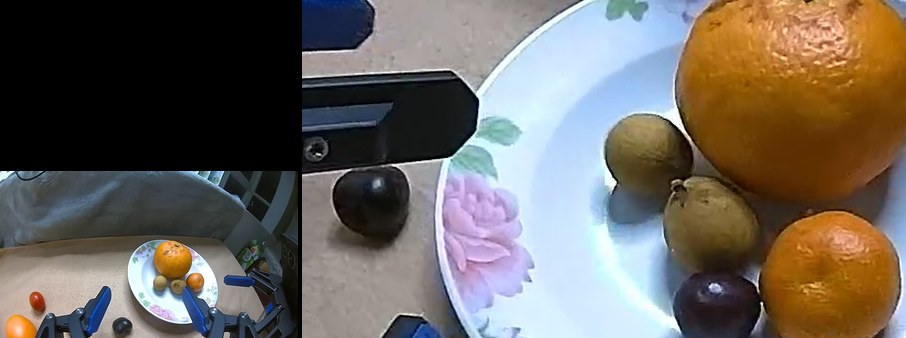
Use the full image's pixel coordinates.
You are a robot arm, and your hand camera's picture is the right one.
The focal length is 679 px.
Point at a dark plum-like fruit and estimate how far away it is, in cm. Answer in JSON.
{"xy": [717, 314], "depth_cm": 16.9}
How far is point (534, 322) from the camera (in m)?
0.172
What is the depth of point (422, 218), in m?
0.221
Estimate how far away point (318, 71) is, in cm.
27.7
